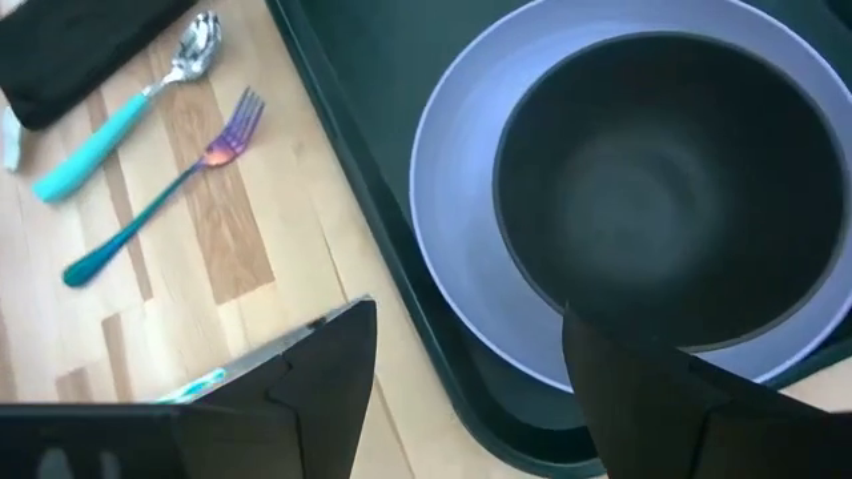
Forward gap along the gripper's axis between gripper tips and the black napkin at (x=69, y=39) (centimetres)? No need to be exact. About 30cm.
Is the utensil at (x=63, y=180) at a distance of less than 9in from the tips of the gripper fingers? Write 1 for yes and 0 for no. 0
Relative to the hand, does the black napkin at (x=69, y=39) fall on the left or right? Going by the photo, left.
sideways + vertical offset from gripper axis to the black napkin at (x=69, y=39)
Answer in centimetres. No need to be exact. Shift 31cm to the left and 9cm up.
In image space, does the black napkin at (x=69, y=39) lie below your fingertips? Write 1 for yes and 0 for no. 0.
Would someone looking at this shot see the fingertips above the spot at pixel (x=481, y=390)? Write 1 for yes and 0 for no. 1.
